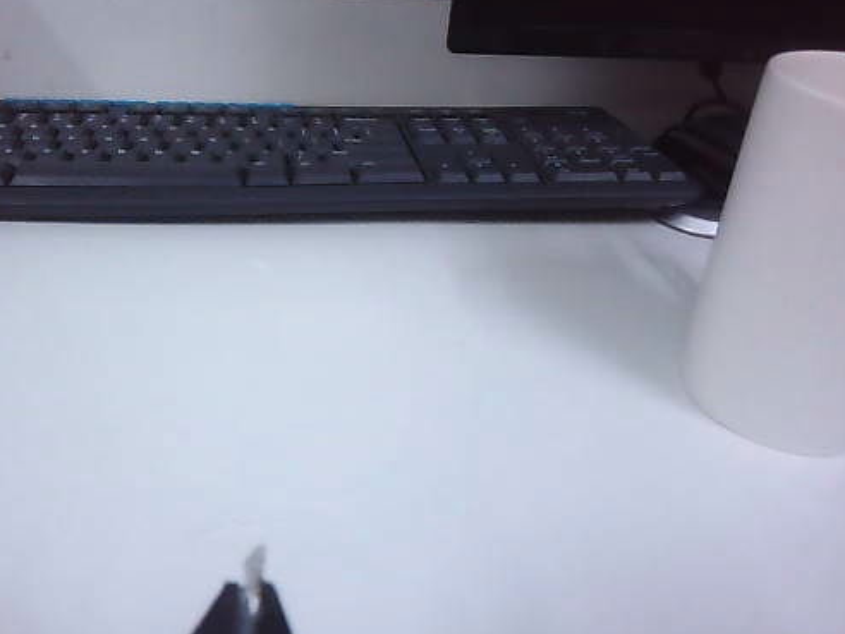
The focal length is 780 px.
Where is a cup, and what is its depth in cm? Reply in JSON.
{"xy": [787, 253], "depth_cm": 25.0}
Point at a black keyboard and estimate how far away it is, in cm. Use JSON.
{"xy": [265, 155], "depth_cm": 42.4}
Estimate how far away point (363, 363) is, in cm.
31.1
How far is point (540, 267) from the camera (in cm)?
38.7
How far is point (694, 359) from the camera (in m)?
0.300
